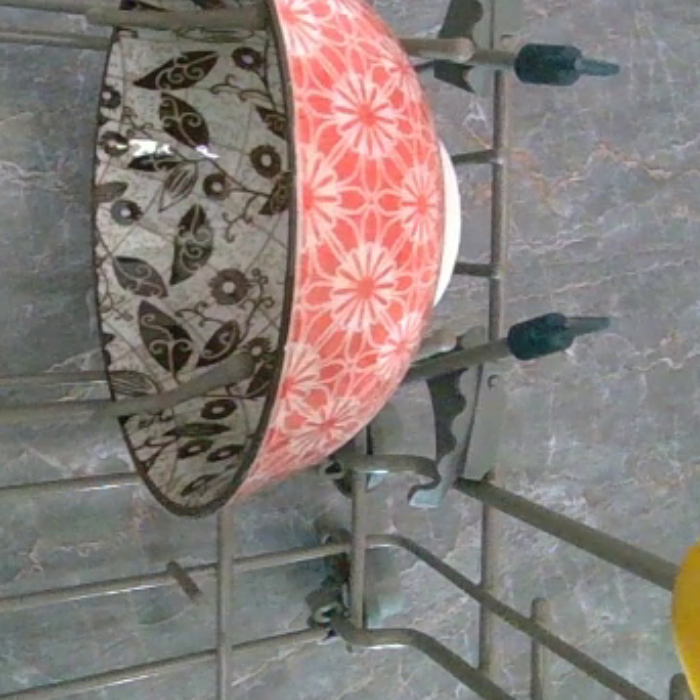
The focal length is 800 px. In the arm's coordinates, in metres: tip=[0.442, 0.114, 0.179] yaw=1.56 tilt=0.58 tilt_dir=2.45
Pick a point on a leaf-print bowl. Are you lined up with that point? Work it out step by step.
Leaf-print bowl: at (267, 177)
Where the gripper would land: (112, 422)
Offset right in the picture ~ 0.041 m
Offset up in the picture ~ 0.060 m
Picture right, in the arm's axes = (cos(yaw), sin(yaw)) = (cos(1.56), sin(1.56)) = (0.011, 1.000)
Picture up, in the arm's axes = (-sin(yaw), cos(yaw)) = (-1.000, 0.011)
Move = offset right * picture right + offset up * picture up = 0.041 * (0.011, 1.000) + 0.060 * (-1.000, 0.011) = (-0.060, 0.042) m
New position = tip + move = (0.442, 0.114) + (-0.060, 0.042) = (0.382, 0.156) m
Distance to move = sqrt((-0.060)**2 + 0.042**2) = 0.073 m
Lined up (within 0.02 m)? 0.073 >= 0.02, so no
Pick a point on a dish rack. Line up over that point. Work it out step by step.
Dish rack: at (471, 54)
Where the gripper would land: (112, 422)
Offset right in the picture ~ 0.083 m
Offset up in the picture ~ 0.089 m
Picture right, in the arm's axes = (cos(yaw), sin(yaw)) = (cos(1.56), sin(1.56)) = (0.011, 1.000)
Picture up, in the arm's axes = (-sin(yaw), cos(yaw)) = (-1.000, 0.011)
Move = offset right * picture right + offset up * picture up = 0.083 * (0.011, 1.000) + 0.089 * (-1.000, 0.011) = (-0.088, 0.084) m
New position = tip + move = (0.442, 0.114) + (-0.088, 0.084) = (0.354, 0.198) m
Distance to move = sqrt((-0.088)**2 + 0.084**2) = 0.122 m
Lined up before the move (within 0.02 m)? 0.122 >= 0.02, so no
